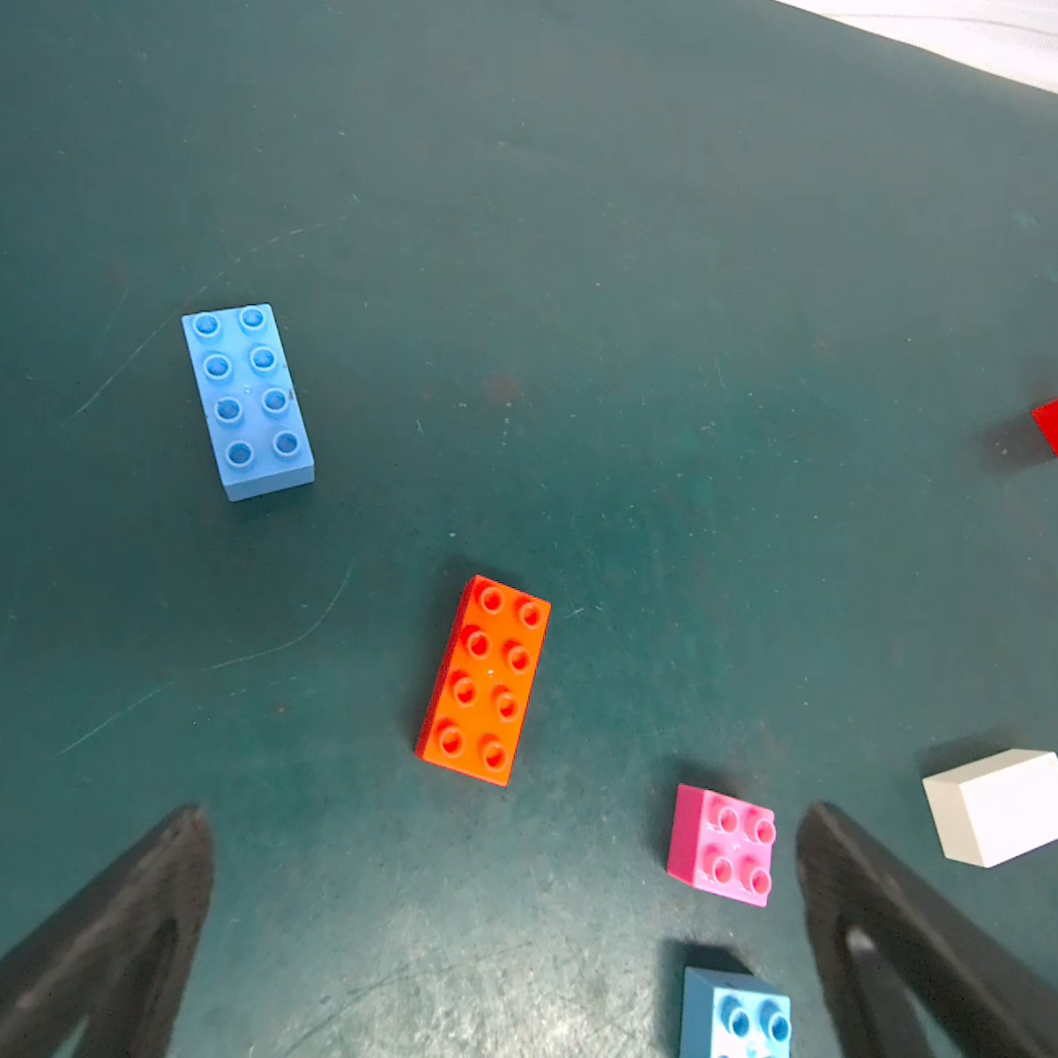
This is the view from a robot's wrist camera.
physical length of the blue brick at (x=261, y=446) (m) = 0.067
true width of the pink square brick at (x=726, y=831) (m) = 0.036
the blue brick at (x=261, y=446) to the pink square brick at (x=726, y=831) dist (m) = 0.213
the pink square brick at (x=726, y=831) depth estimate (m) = 0.217
